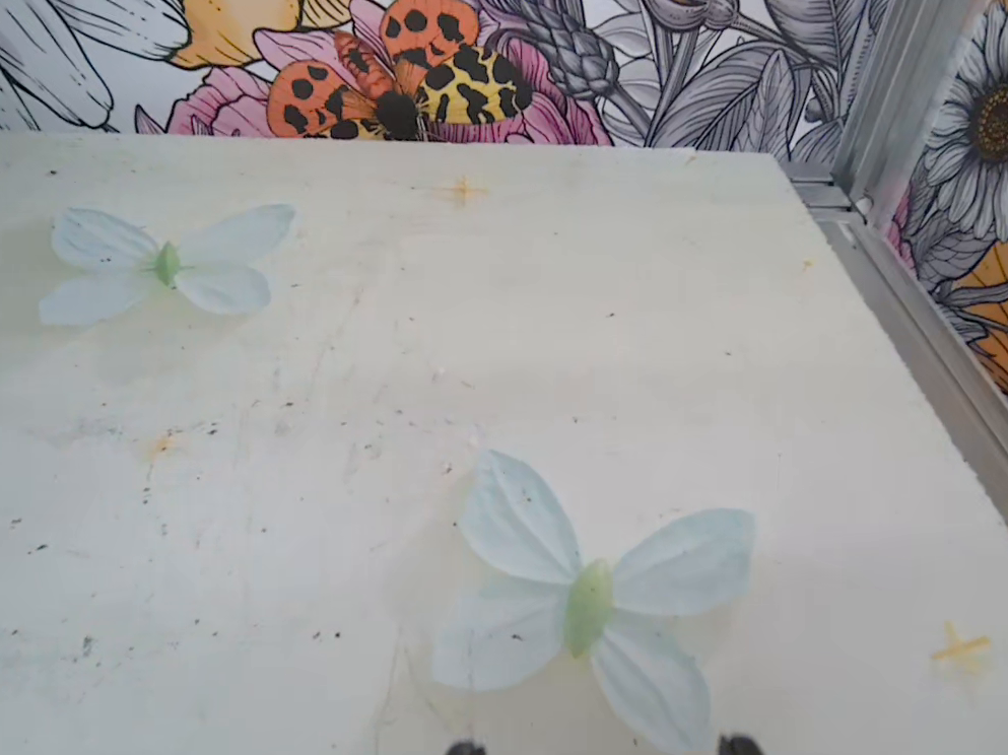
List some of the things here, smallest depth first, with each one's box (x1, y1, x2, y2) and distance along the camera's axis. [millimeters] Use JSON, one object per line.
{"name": "white fabric butterfly", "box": [432, 452, 755, 754], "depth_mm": 220}
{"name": "white fabric butterfly", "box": [39, 204, 295, 326], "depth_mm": 303}

